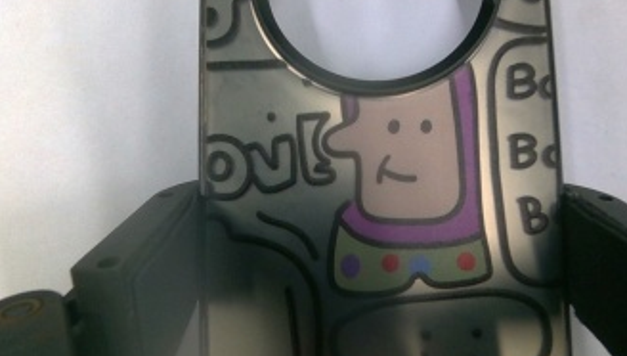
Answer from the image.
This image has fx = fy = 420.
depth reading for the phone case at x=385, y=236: 0.08m
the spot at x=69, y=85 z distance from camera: 0.11m
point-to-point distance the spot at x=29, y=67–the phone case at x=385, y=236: 0.10m
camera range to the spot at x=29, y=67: 0.11m
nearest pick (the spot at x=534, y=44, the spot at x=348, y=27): the spot at x=534, y=44
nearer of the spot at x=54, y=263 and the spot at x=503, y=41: the spot at x=503, y=41
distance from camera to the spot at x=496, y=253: 0.08m
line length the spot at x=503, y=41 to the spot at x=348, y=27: 0.04m
